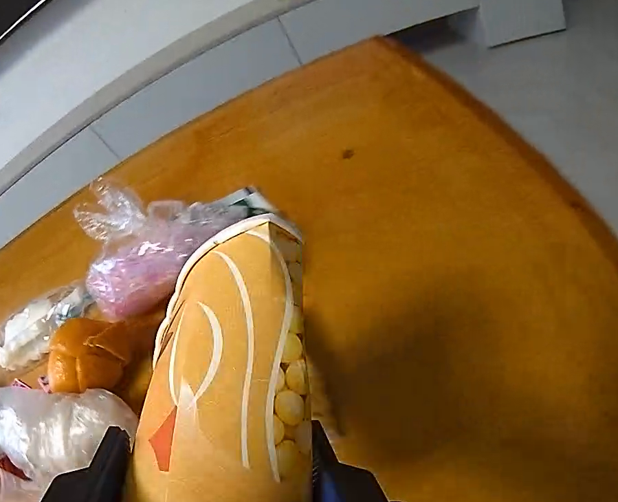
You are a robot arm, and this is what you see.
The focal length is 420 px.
Estimate how far from the lens the popcorn-print paper cup at 228,390 is. Answer in inches. No need to be exact. Digits only. 3
what is distance of point 141,374 to the camera
Answer in inches. No need to be exact. Digits only. 11
Please identify which of point 80,267 and point 248,23 is nearest the camera. point 80,267
Estimate depth: point 503,496. Answer in inches. No need to be exact. Digits only. 6
Find the distance between point 141,374 and point 503,496. Answer in inches. No need to be exact. Digits only. 10
